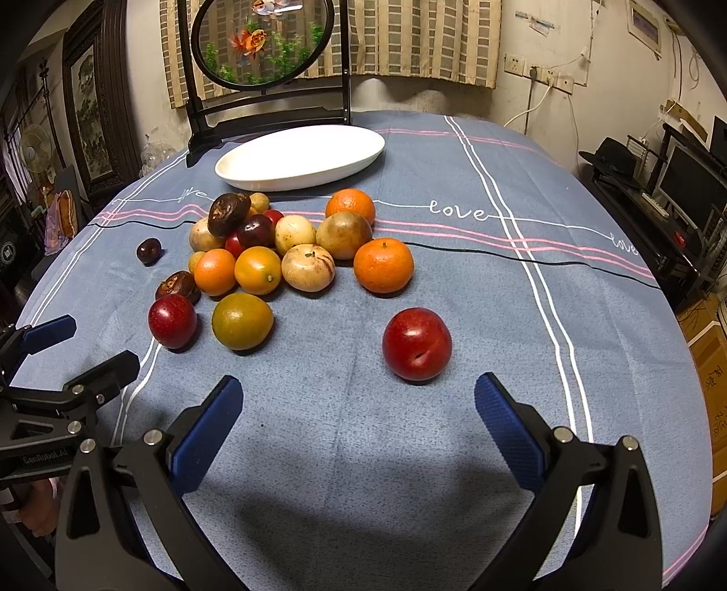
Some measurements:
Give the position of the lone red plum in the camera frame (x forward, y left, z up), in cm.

(14.3, -3.0, -2.8)

